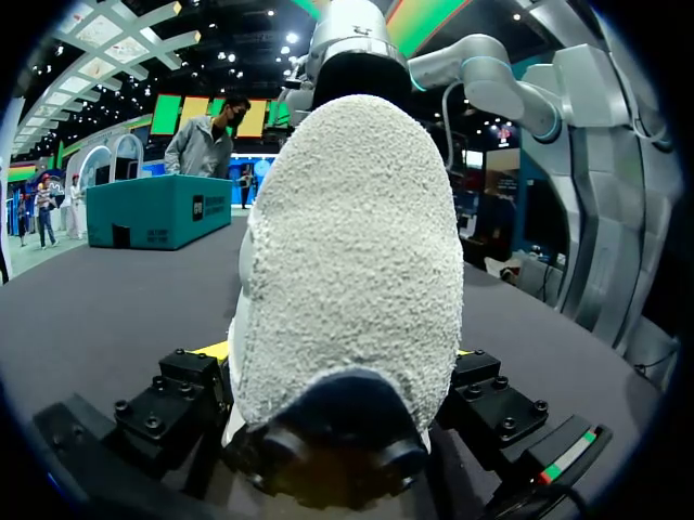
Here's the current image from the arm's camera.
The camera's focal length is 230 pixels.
1. From where this photo was taken, how far away is point (x=209, y=325)? [cm] No need to be exact.
16cm
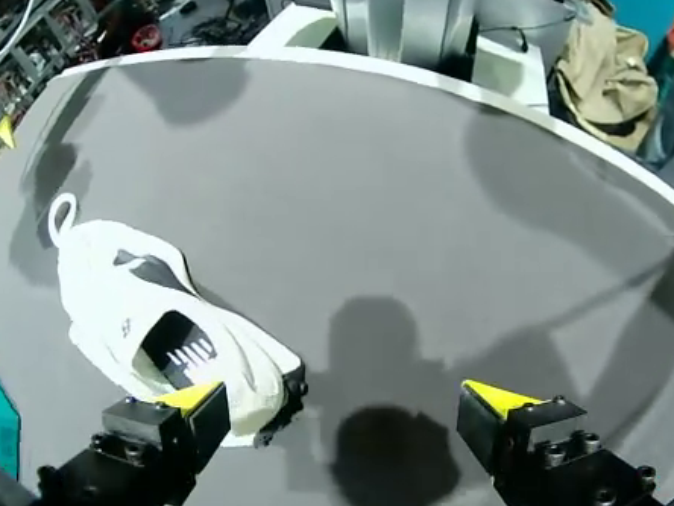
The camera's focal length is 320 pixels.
2. From where this photo was taken, how far away is point (x=594, y=284)? [cm] No need to be exact.
25cm
